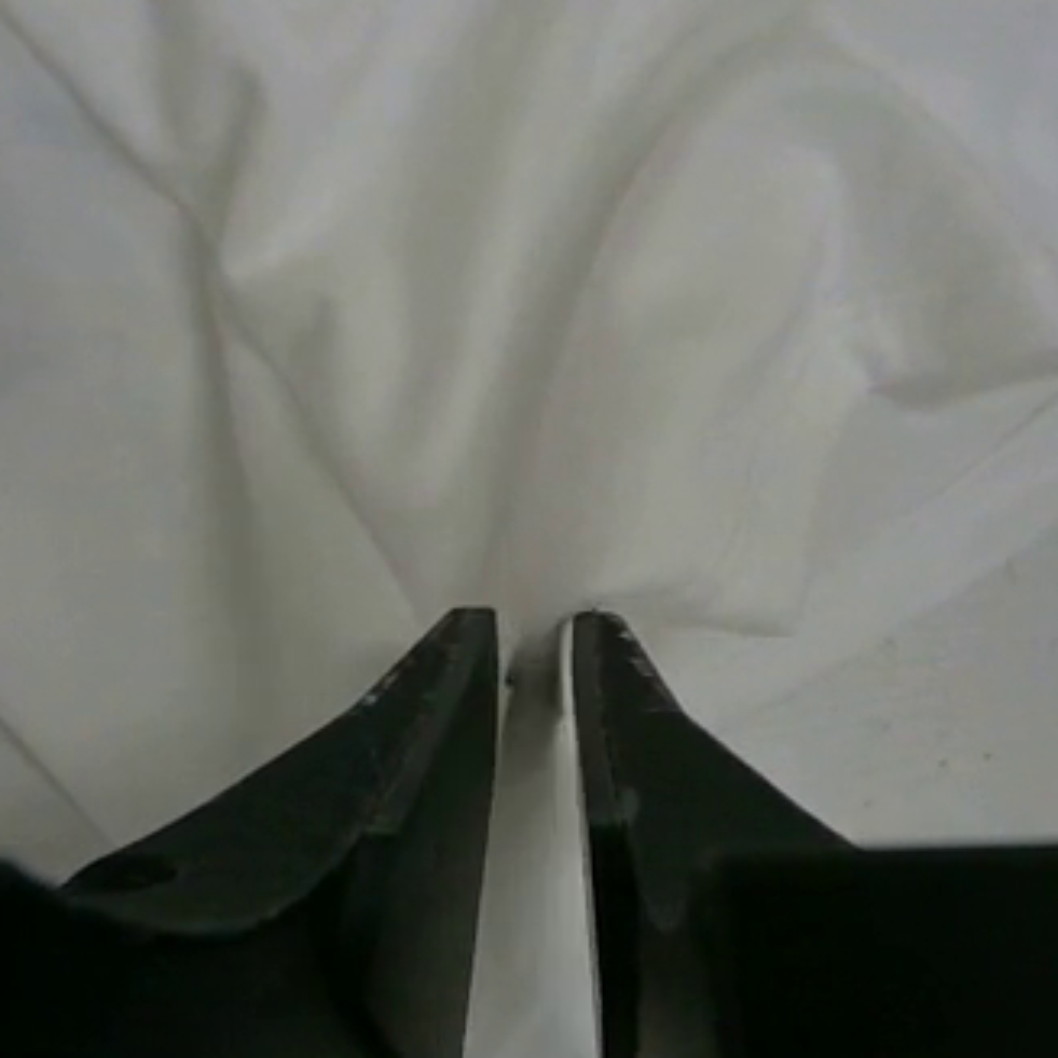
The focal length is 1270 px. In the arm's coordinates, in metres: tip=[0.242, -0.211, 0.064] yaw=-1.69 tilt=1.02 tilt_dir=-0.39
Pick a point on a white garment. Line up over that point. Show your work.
White garment: pixel (279, 182)
Where the gripper would land: (401, 633)
Error right in the image ≈ -0.021 m
Error up in the image ≈ 0.069 m
Image right, in the arm's axes = (cos(yaw), sin(yaw)) = (cos(-1.69), sin(-1.69)) = (-0.119, -0.993)
Image up, in the arm's axes = (-sin(yaw), cos(yaw)) = (0.993, -0.119)
Move = error right × image right + error up × image up = -0.021 × (-0.119, -0.993) + 0.069 × (0.993, -0.119) = (0.071, 0.013) m
Goal = tip + move = (0.242, -0.211) + (0.071, 0.013) = (0.313, -0.198) m
Length of the move = √(0.071² + 0.013²) = 0.072 m
Already lined up (within 0.02 m)? 0.072 ≥ 0.02, so no
